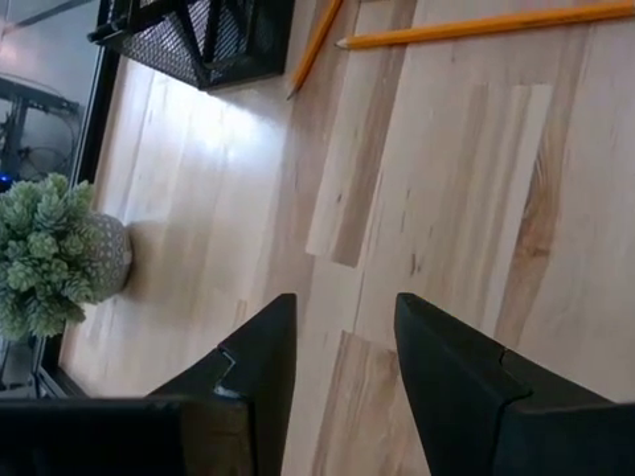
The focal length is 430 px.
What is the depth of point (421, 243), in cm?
23.5
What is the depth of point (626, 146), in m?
0.18
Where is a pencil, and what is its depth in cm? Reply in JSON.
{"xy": [322, 31], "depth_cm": 29.8}
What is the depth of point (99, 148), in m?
0.53
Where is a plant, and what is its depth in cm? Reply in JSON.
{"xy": [23, 269], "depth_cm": 34.2}
